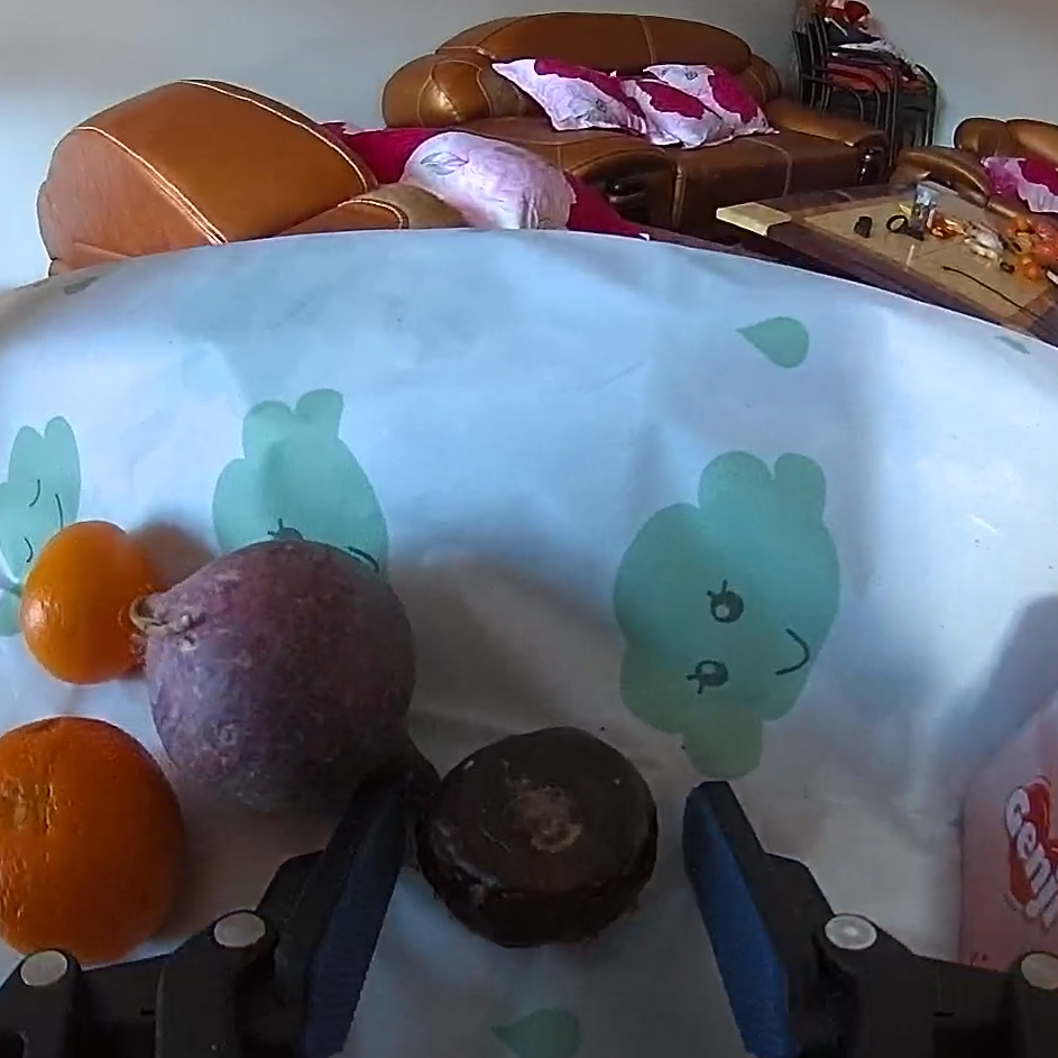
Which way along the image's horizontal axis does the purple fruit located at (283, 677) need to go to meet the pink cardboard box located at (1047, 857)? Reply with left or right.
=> Right.
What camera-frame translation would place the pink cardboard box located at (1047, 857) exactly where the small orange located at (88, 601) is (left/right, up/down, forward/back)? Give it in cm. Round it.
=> Left: 18cm, up: 4cm, forward: 4cm.
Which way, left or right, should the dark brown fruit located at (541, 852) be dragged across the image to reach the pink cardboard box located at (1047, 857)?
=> Right.
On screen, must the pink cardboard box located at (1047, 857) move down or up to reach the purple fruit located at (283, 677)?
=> Up.
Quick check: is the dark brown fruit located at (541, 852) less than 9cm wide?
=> Yes.
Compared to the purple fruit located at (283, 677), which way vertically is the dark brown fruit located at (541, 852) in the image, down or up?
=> Down.
